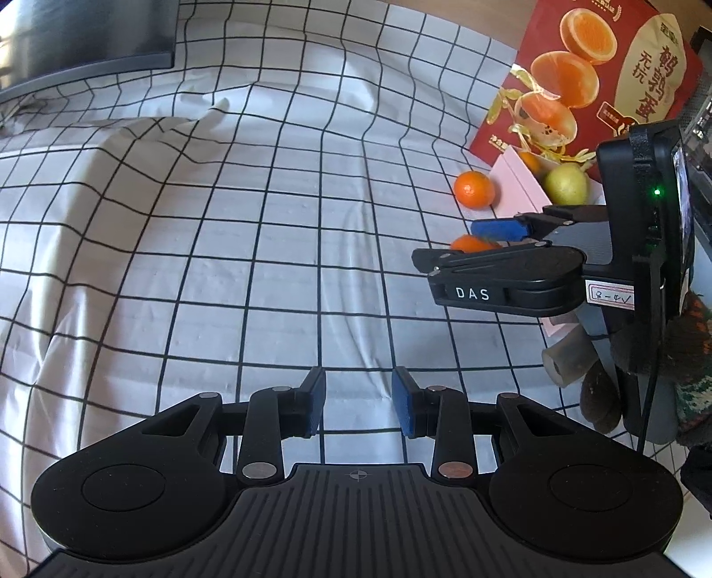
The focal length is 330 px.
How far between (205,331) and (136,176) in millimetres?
159

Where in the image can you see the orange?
(468, 242)

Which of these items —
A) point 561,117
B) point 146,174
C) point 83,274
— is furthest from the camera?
point 561,117

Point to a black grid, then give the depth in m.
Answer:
(267, 249), 0.235 m

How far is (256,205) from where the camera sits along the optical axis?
0.257m

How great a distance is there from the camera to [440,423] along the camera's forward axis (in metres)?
0.079

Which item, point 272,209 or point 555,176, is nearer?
point 272,209

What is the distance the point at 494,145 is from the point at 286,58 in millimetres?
280

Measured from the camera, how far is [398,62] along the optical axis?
348mm

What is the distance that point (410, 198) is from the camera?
0.309m

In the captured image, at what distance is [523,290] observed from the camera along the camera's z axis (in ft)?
0.421

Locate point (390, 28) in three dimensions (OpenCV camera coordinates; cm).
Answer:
(4.1, -32.5, 31.1)

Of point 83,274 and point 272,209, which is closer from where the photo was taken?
point 83,274

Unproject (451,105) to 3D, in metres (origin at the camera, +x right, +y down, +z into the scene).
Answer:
(0.123, -0.246, 0.374)

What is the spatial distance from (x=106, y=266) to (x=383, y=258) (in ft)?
0.692

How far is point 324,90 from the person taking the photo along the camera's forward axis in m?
0.318

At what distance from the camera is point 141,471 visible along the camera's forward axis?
52mm

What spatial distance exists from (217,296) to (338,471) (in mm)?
170

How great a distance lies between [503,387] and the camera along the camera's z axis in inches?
8.44
